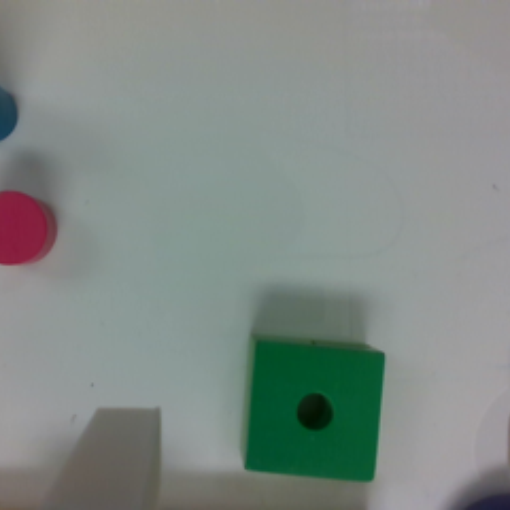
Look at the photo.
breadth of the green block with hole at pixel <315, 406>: 6.0 cm
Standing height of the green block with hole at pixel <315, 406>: 3.0 cm
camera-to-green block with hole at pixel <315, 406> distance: 32.3 cm
